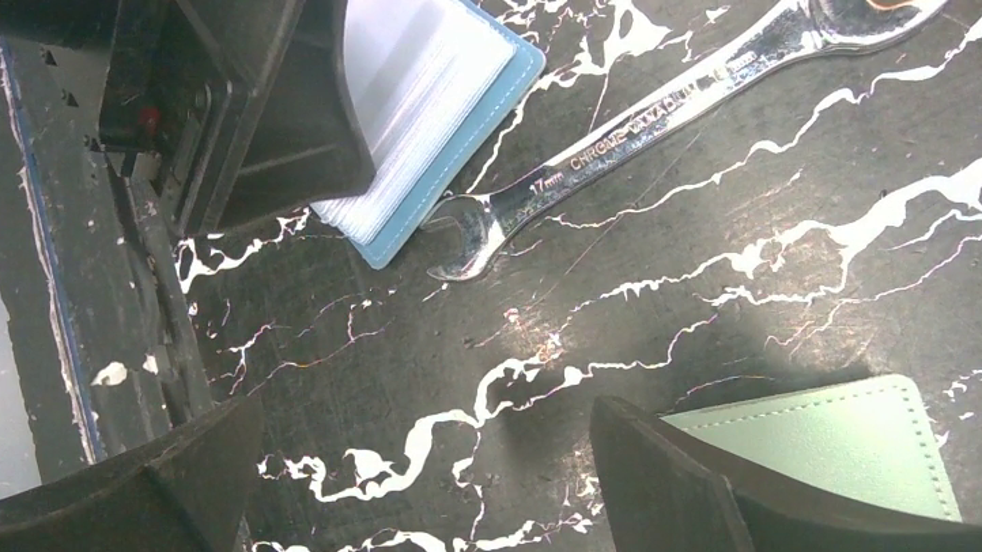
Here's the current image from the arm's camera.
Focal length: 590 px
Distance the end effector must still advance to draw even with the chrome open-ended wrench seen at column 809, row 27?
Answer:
0.107 metres
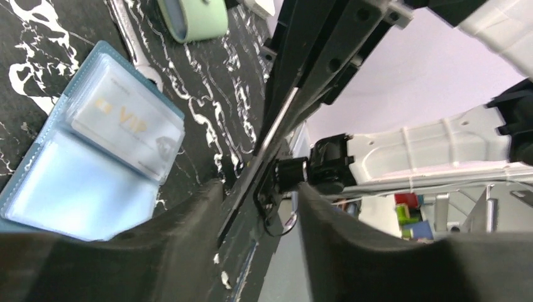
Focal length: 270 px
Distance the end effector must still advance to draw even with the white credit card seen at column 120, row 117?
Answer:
0.075 metres
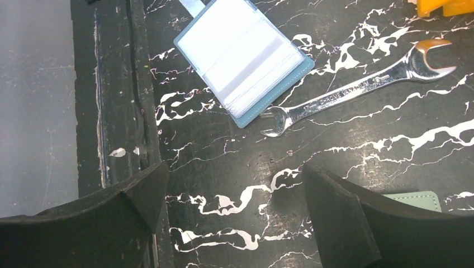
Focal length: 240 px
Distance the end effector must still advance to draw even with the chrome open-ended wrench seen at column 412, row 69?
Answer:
0.102 metres
